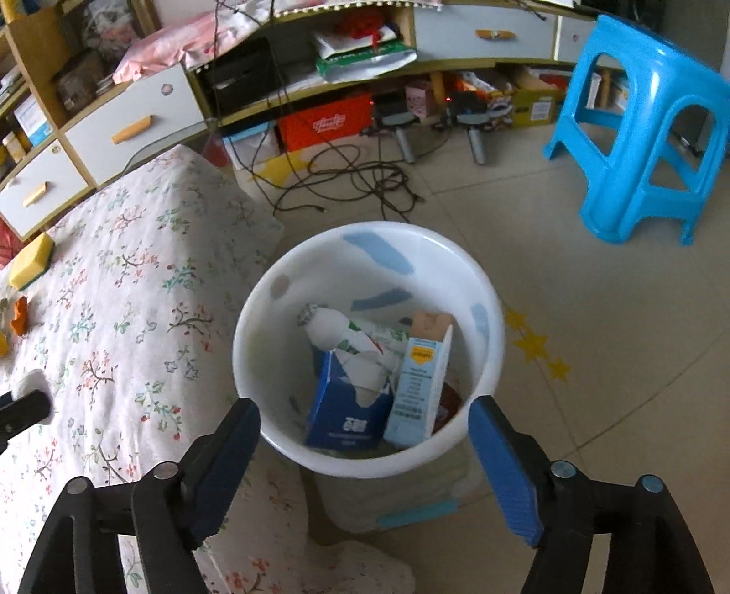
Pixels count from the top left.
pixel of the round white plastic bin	(365, 283)
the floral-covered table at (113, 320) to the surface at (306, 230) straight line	464 millimetres
